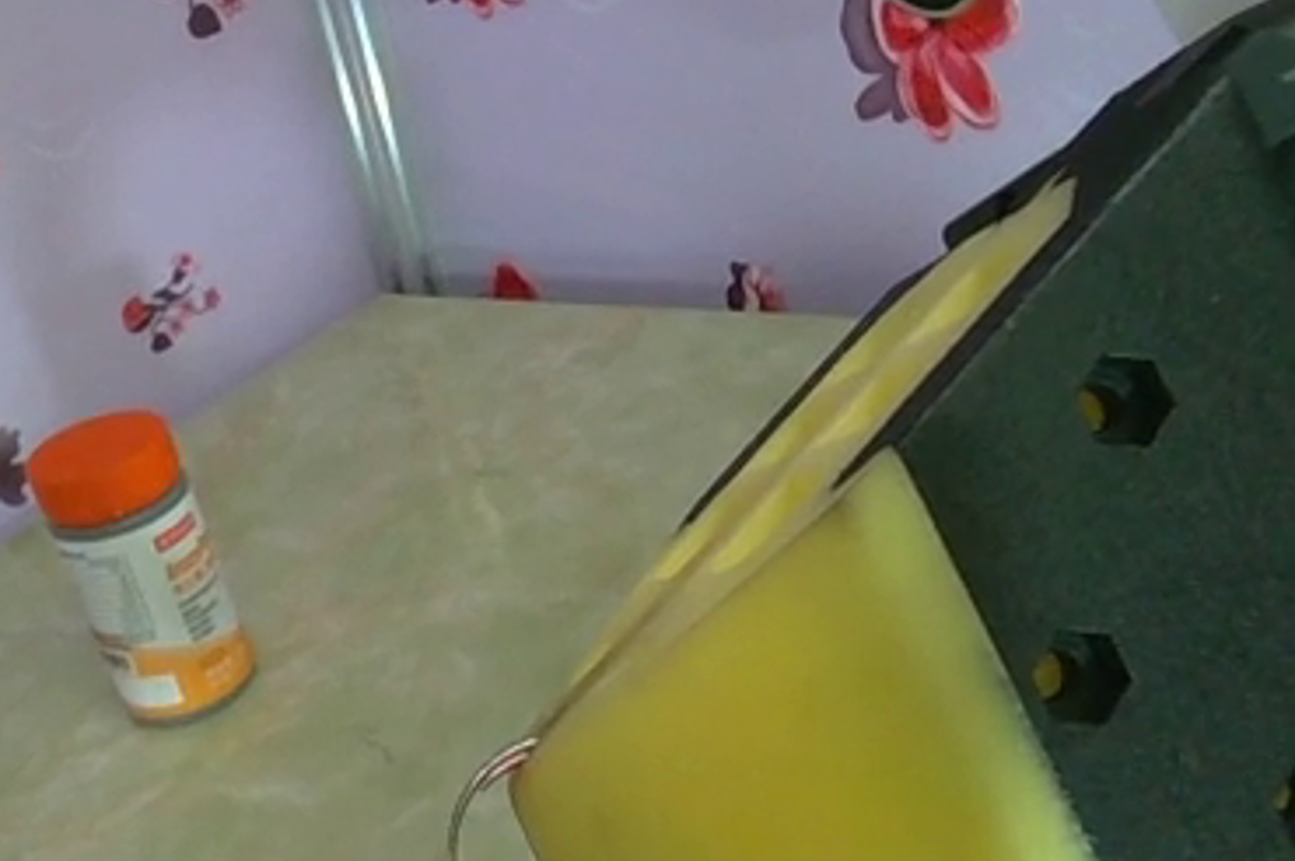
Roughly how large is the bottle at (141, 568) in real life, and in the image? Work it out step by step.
True size: about 11.4 cm
Edge pixels: (88, 423), (196, 715)
Size in the image = sqrt((196 - 88)^2 + (715 - 423)^2) = 311 px
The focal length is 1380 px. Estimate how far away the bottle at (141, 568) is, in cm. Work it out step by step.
Distance from the camera = focal length * true size / size in the image = 1380 * 11.4 / 311 = 50.6 cm
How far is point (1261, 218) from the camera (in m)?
0.088
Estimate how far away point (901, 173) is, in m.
0.706
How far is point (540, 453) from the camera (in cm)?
64.7
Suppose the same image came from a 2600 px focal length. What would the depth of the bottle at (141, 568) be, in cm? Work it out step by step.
Distance from the camera = focal length * true size / size in the image = 2600 * 11.4 / 311 = 95.3 cm
